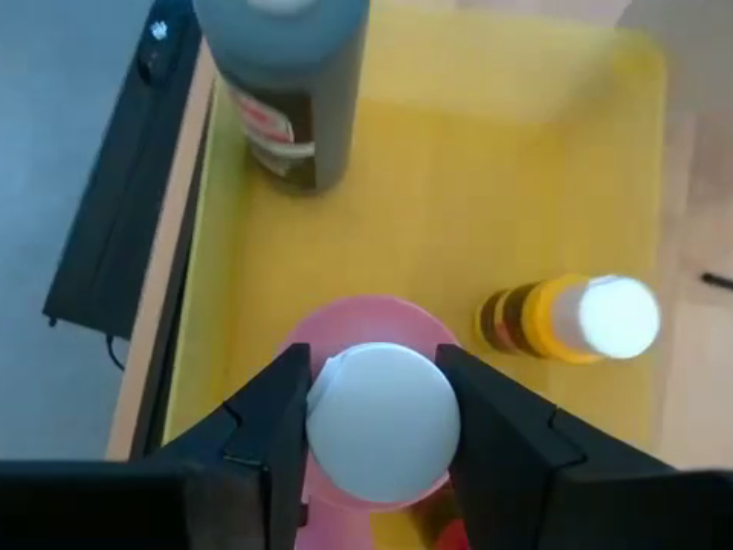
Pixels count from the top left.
- What is the distance between the camera and the point at (713, 292) (centimeters)? Answer in JSON.
- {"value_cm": 27.6}
- Can you tell how far the point at (261, 171) is from the camera (centimeters)? Answer in JSON.
- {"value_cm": 25.2}
- Estimate how far from the lens the point at (489, 35) is. Give it in centimeters. Answer in JSON.
- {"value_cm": 22.1}
- Determine whether the point at (98, 213) is positioned farther from the camera than the point at (298, 26). Answer in JSON.
- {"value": true}
- Which lies at the greater depth: the point at (393, 32) or the point at (539, 266)? Answer in JSON.
- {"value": "point at (539, 266)"}
- What's the distance between the point at (261, 171) and the point at (393, 32) (centimeters)? Answer in JSON.
- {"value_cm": 9.1}
